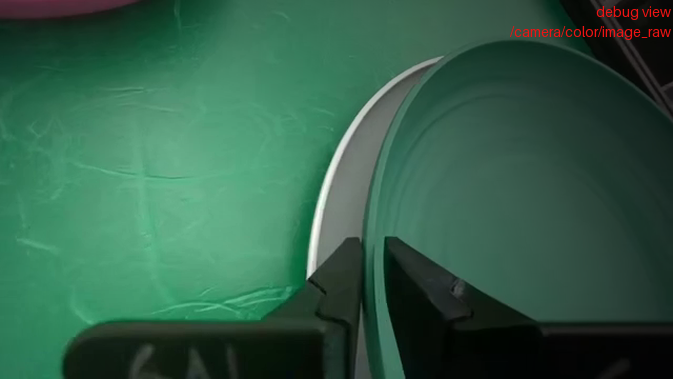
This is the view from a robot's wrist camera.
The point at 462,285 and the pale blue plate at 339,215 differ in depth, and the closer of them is the point at 462,285.
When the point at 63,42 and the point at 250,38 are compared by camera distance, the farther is the point at 250,38.
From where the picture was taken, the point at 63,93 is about 123 millimeters away.
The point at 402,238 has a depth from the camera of 141 millimeters.
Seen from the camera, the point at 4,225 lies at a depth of 104 millimeters.
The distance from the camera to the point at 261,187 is 140 millimeters.
